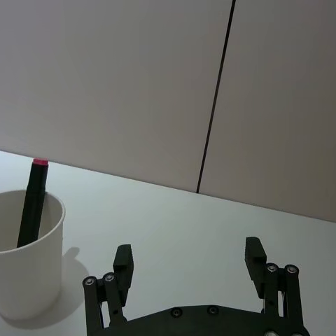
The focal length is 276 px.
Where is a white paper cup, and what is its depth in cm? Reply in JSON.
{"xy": [13, 253], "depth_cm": 25.4}
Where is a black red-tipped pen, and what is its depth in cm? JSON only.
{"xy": [32, 200], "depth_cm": 30.6}
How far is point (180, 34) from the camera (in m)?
0.451
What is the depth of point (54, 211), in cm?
32.7
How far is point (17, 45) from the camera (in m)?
0.496
